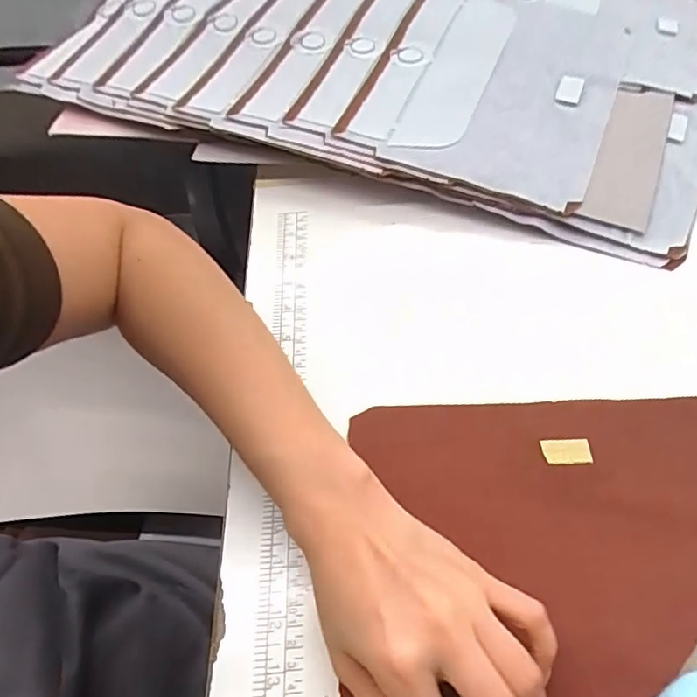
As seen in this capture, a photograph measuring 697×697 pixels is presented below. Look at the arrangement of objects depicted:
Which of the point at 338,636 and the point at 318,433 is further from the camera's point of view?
the point at 318,433

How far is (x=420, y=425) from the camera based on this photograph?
1.076ft

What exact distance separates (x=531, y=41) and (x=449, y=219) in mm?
209

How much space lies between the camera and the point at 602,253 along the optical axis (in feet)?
1.292

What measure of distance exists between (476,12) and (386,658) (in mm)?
547

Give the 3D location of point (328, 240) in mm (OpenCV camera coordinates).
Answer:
(-15, -89, 477)

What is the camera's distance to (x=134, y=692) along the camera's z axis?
37.3 centimetres

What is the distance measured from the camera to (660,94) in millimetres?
454

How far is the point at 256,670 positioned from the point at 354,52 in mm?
497

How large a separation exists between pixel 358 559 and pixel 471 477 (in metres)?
0.098

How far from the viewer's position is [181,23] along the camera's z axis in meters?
0.582

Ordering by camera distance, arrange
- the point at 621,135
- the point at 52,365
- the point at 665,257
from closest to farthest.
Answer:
the point at 665,257, the point at 621,135, the point at 52,365

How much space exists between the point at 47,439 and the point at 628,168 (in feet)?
2.130

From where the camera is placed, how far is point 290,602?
272mm

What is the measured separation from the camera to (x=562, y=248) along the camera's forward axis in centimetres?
40.3

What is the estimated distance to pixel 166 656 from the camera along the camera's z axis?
39.9 centimetres

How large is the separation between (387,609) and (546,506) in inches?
4.75

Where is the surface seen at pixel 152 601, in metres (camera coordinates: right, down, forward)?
(-0.153, 0.200, 0.433)

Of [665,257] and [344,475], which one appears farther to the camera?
[665,257]

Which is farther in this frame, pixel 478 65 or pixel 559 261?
pixel 478 65

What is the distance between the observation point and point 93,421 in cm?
64.5

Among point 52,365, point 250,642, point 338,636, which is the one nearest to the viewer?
point 338,636

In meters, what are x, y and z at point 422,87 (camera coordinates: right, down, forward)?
(0.062, -0.206, 0.457)
